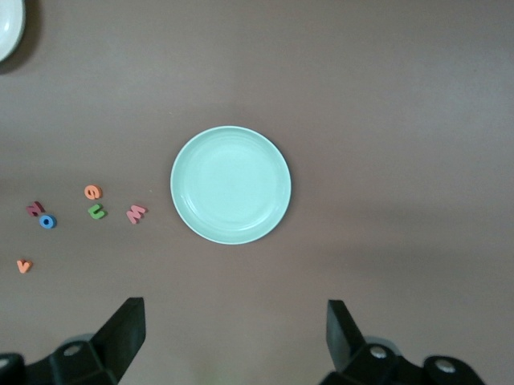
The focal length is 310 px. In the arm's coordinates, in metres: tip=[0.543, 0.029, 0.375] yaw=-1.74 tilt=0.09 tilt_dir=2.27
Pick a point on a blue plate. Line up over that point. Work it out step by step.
Blue plate: pixel (230, 178)
Going straight down, the gripper lands at: (262, 189)
Gap right in the image ~ -0.053 m
Gap up in the image ~ 0.019 m
Image right, in the arm's axes = (cos(yaw), sin(yaw)) = (cos(-1.74), sin(-1.74)) = (-0.168, -0.986)
Image up, in the arm's axes = (-sin(yaw), cos(yaw)) = (0.986, -0.168)
Move = gap right * image right + gap up * image up = -0.053 * (-0.168, -0.986) + 0.019 * (0.986, -0.168) = (0.028, 0.049) m
Goal = tip + move = (0.543, 0.029) + (0.028, 0.049) = (0.571, 0.078) m
Distance to move = sqrt(0.028**2 + 0.049**2) = 0.056 m
Lined up before moving (within 0.02 m)? 0.056 >= 0.02, so no
